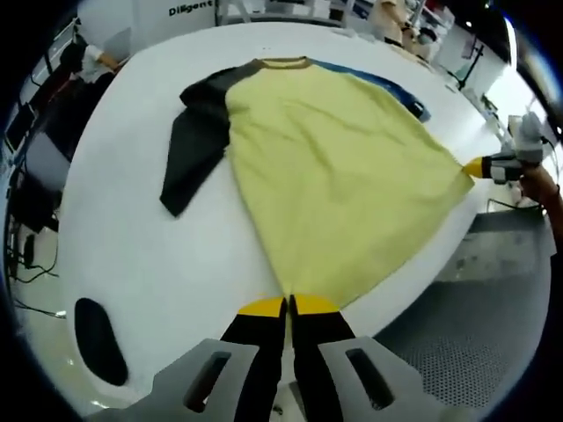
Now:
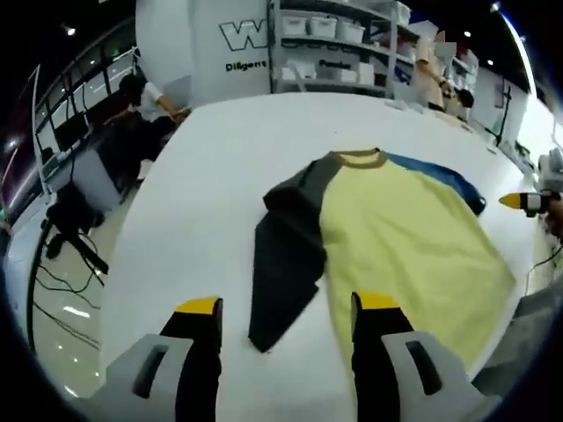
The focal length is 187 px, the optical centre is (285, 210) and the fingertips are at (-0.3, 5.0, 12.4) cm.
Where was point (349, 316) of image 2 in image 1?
[255, 174]
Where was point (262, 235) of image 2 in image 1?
[177, 123]
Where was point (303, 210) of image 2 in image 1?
[212, 98]
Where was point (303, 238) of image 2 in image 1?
[211, 118]
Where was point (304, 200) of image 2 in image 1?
[213, 88]
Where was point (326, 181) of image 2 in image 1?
[242, 77]
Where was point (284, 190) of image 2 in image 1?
[195, 84]
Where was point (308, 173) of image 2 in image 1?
[223, 73]
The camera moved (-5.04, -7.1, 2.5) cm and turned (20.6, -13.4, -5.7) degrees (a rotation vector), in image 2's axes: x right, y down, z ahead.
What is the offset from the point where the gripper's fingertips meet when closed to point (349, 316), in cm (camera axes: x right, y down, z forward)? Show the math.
In image 1: (255, 174)
Lens distortion: too large to triangulate
Depth by eye ≈ 15.4 cm
Right of the camera ≈ 6.3 cm
Down from the camera ≈ 10.4 cm
Offset = (right, down, depth) - fingertips = (6.3, 10.4, 15.4) - (-0.3, 5.0, 12.4) = (6.6, 5.4, 3.0) cm
Between the fingers? no
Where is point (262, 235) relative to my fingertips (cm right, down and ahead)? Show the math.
In image 1: (177, 123)
Lens distortion: too large to triangulate
Depth by eye ≈ 21.7 cm
Right of the camera = (x - centre x) * depth / focal length = (262 - 285) * 21.7 / 187 = -2.7 cm
Down from the camera = (y - centre y) * depth / focal length = (235 - 210) * 21.7 / 187 = 2.9 cm
Offset = (right, down, depth) - fingertips = (-2.7, 2.9, 21.7) - (-0.3, 5.0, 12.4) = (-2.4, -2.1, 9.3) cm
Between the fingers? no
